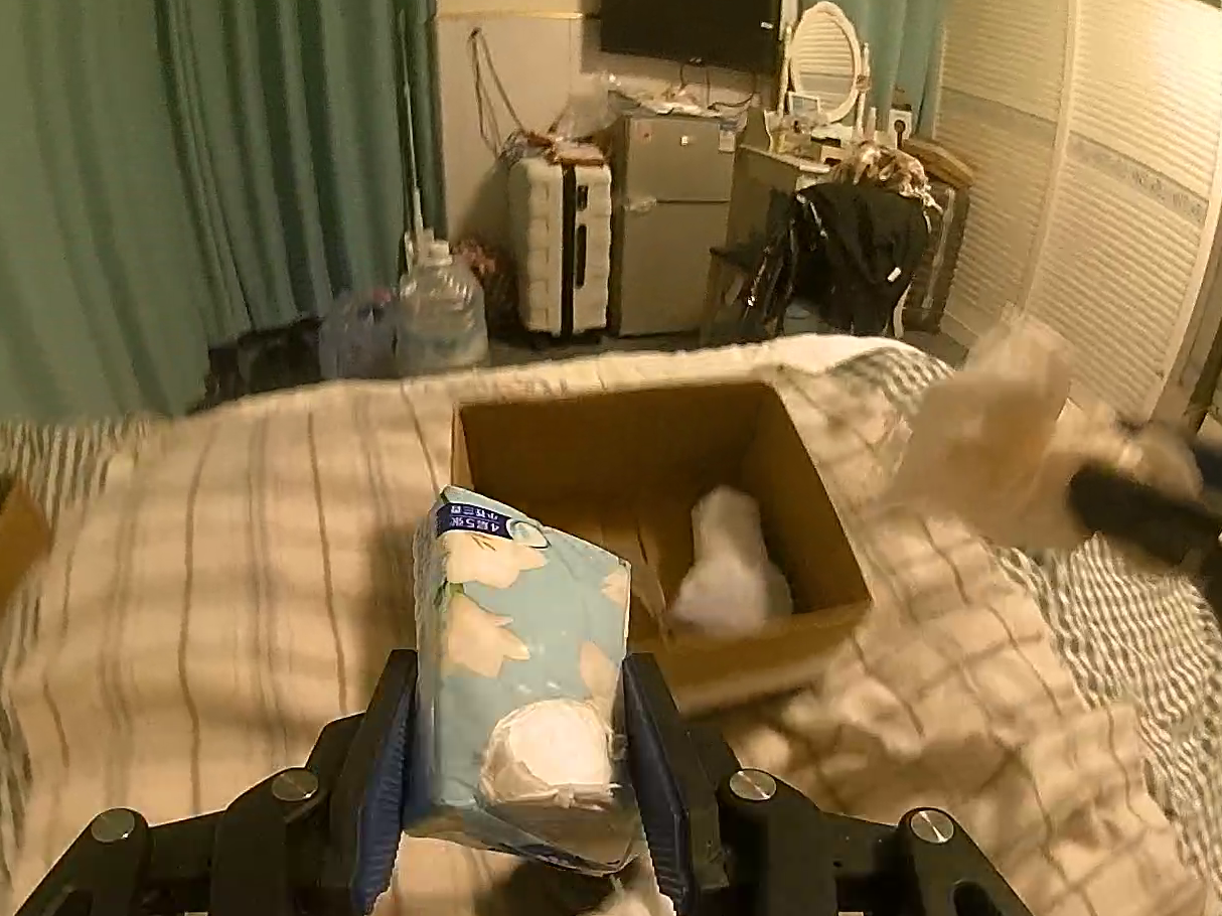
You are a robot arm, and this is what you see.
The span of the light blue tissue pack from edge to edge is thirty-six millimetres.
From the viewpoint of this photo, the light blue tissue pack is one hundred thirteen millimetres away.
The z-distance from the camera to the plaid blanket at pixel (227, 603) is three hundred thirty-three millimetres.
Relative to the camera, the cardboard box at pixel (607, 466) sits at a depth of four hundred forty-six millimetres.
